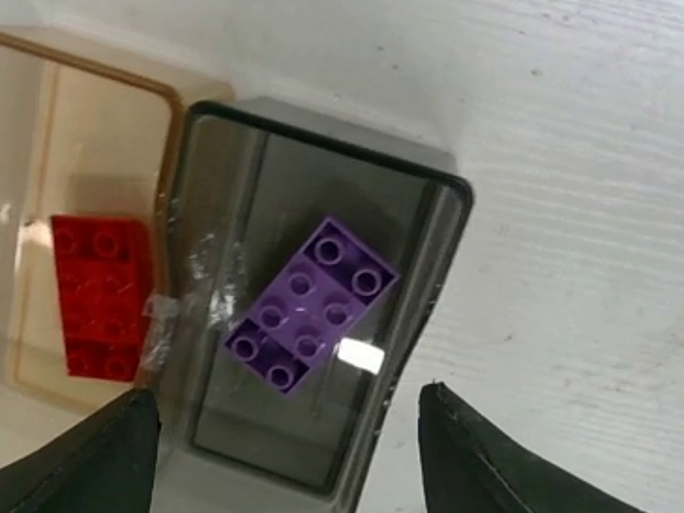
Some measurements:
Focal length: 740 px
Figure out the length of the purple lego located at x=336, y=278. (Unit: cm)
6.1
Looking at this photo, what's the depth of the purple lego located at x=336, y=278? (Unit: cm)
24.8
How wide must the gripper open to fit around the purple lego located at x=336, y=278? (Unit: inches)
1.2
